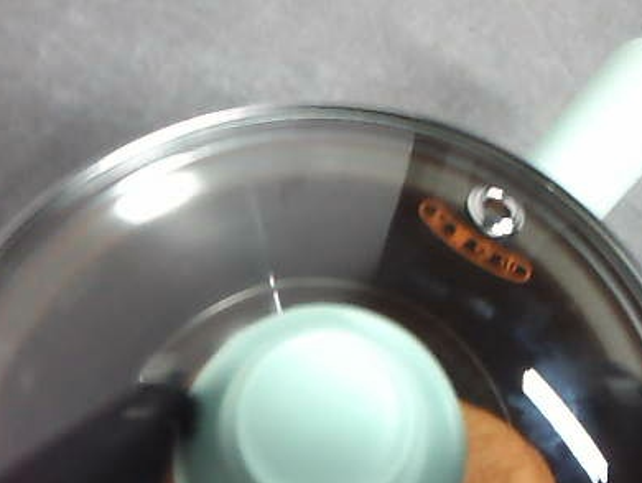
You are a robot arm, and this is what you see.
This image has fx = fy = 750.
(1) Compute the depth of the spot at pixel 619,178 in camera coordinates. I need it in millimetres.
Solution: About 213 mm.
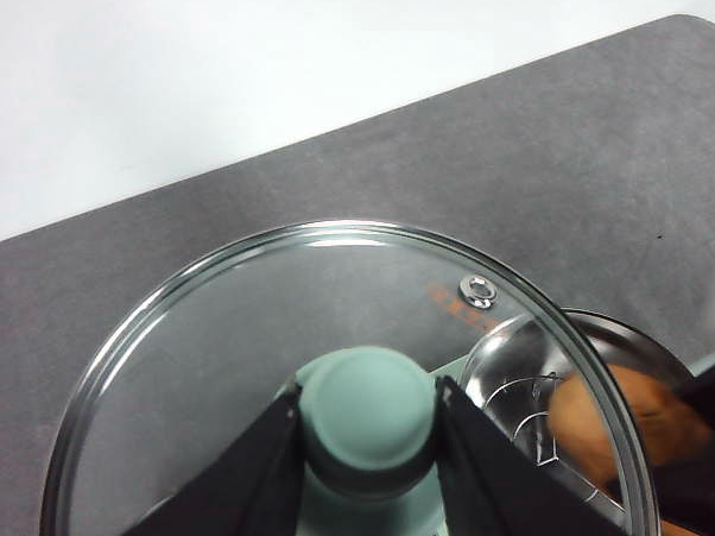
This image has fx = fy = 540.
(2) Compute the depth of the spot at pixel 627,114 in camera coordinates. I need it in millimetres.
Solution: About 661 mm.
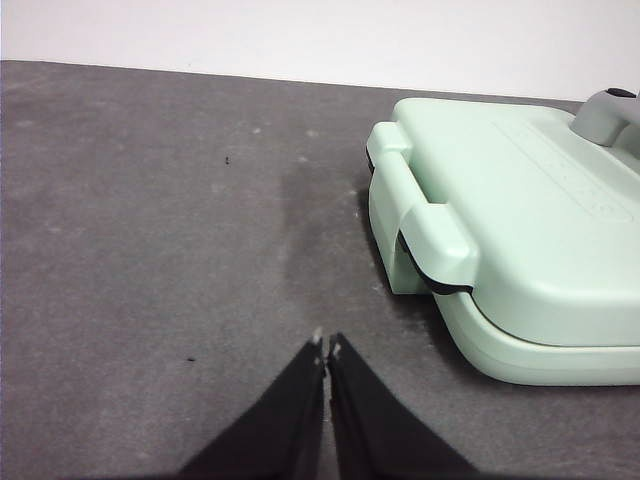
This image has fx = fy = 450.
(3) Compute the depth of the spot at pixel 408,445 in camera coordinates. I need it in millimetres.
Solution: About 72 mm.
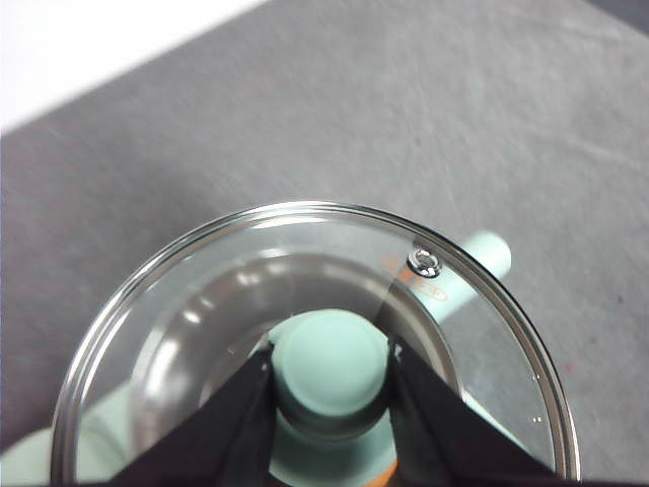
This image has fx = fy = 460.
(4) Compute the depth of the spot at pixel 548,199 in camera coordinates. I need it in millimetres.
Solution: About 466 mm.
